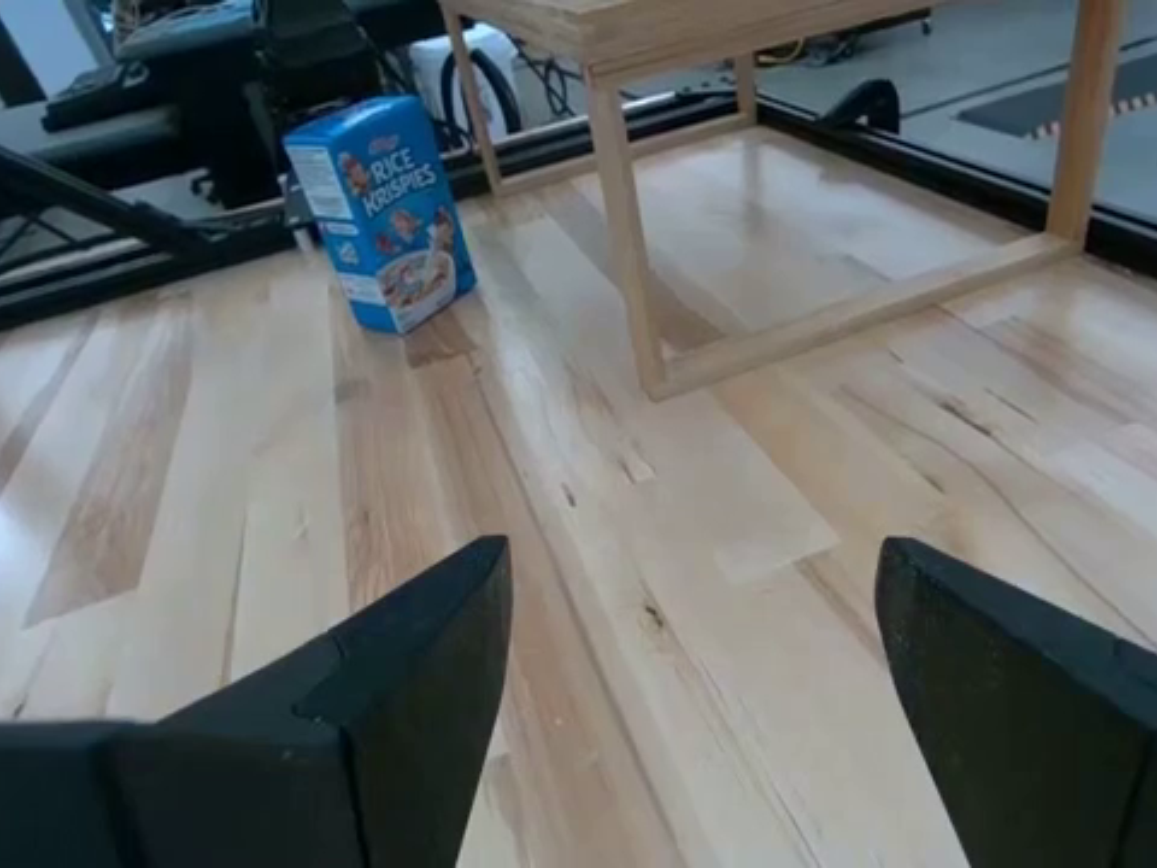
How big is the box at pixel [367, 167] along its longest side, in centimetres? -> About 12.6 cm
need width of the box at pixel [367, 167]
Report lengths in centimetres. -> About 8.1 cm
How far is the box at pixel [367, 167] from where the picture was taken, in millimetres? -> About 439 mm
